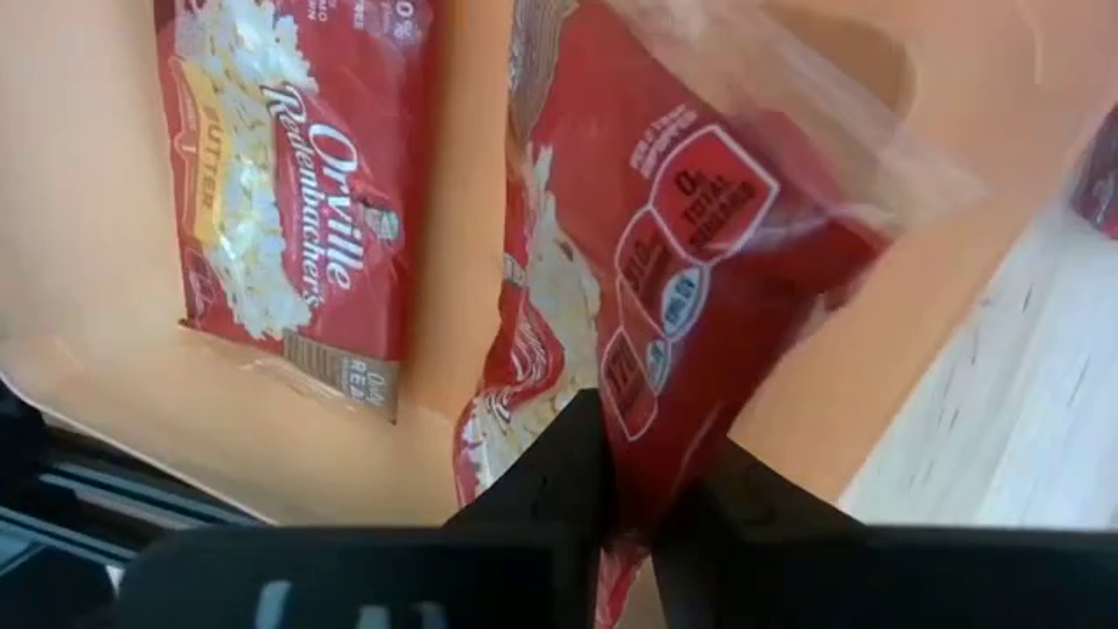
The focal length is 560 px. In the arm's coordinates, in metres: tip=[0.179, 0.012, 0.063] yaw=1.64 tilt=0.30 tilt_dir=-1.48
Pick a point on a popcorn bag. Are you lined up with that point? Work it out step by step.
Popcorn bag: at (297, 79)
Where the gripper would land: (665, 300)
Offset right in the picture ~ -0.103 m
Offset up in the picture ~ 0.062 m
Picture right, in the arm's axes = (cos(yaw), sin(yaw)) = (cos(1.64), sin(1.64)) = (-0.069, 0.998)
Picture up, in the arm's axes = (-sin(yaw), cos(yaw)) = (-0.998, -0.069)
Move = offset right * picture right + offset up * picture up = -0.103 * (-0.069, 0.998) + 0.062 * (-0.998, -0.069) = (-0.055, -0.107) m
Target = tip + move = (0.179, 0.012) + (-0.055, -0.107) = (0.124, -0.095) m
Length of the move = sqrt((-0.055)**2 + (-0.107)**2) = 0.120 m
Lined up (within 0.02 m)? 0.120 >= 0.02, so no
